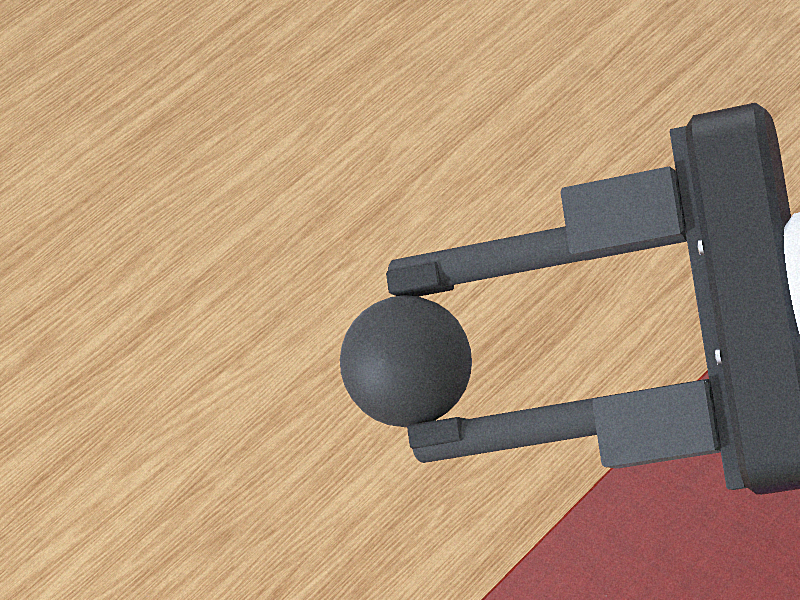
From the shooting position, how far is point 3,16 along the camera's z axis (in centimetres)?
233.3

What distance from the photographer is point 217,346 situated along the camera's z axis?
6.530ft

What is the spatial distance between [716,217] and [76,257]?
4.918ft

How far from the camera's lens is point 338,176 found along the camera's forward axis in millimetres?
2140

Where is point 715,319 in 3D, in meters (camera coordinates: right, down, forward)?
(0.096, 0.006, 0.636)

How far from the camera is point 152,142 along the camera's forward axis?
2.185 m

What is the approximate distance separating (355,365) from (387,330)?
1.6 centimetres

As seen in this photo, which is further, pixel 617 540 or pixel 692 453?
pixel 617 540

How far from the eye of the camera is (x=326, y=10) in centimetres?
231.8

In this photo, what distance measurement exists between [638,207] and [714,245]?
2.9 centimetres

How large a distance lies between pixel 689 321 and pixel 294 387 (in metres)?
0.379

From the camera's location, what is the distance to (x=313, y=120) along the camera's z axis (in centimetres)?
219.8

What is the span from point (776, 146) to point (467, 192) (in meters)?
1.464

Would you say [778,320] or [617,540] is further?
[617,540]

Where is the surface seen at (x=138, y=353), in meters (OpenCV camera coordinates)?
(-0.248, 0.051, 1.988)

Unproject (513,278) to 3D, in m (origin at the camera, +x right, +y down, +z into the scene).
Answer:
(0.110, -0.021, 2.035)

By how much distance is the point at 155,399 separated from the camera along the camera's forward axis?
194.9 cm

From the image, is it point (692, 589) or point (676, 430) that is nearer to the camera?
point (676, 430)

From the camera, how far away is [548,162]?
214.2 cm

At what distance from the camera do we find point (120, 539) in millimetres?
1842

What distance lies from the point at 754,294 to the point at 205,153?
5.176ft
